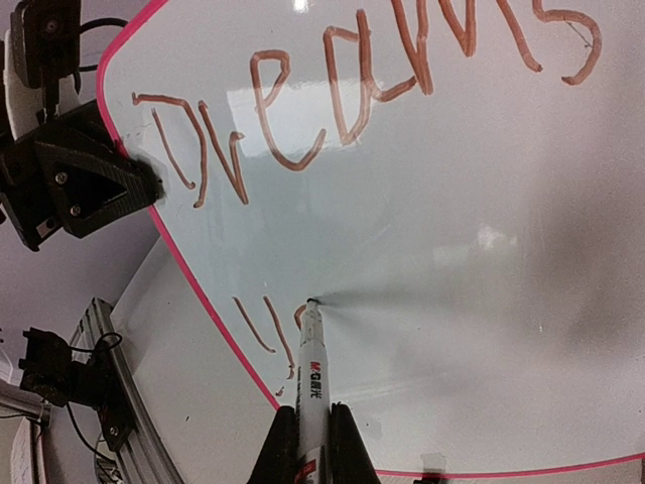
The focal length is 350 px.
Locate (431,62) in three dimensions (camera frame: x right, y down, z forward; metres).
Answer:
(0.033, -0.051, 0.085)

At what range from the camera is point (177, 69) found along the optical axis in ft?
0.373

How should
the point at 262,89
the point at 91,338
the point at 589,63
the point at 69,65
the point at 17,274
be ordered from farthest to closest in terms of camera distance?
1. the point at 91,338
2. the point at 17,274
3. the point at 69,65
4. the point at 262,89
5. the point at 589,63

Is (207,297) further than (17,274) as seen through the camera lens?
No

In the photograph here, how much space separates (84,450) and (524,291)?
0.635 metres

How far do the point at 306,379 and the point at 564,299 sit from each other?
9.6 centimetres

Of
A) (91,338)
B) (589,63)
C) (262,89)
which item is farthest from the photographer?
(91,338)

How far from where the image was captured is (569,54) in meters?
0.068

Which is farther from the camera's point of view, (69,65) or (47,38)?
(69,65)

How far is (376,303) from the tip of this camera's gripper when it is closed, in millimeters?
54

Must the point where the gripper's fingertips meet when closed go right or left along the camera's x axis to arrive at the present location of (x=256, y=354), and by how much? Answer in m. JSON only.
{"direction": "left", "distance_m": 0.035}

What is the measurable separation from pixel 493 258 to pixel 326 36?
0.090 metres

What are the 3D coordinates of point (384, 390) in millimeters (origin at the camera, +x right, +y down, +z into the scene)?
(35, 74, 162)

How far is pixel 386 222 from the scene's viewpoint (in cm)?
11.6

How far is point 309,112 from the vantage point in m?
0.106

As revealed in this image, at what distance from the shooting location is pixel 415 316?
13.2cm

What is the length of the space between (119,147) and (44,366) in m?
0.373

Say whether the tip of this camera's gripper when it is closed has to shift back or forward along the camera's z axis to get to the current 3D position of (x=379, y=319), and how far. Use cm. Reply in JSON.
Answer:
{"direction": "forward", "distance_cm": 4.5}

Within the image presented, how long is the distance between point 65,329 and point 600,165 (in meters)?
0.759

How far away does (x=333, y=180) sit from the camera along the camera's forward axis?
11.6 cm

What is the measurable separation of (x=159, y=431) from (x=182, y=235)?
1.129 ft

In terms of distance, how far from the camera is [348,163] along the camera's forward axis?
11.1 cm

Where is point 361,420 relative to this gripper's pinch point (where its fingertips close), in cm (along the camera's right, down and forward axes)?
(2.5, 5.2, 9.0)

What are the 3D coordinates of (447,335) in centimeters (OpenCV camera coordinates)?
(5.4, 3.7, 13.1)

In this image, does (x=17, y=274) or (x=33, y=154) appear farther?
(x=17, y=274)

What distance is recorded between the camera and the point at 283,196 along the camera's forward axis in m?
0.126

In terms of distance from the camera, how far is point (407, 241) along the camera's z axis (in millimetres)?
117
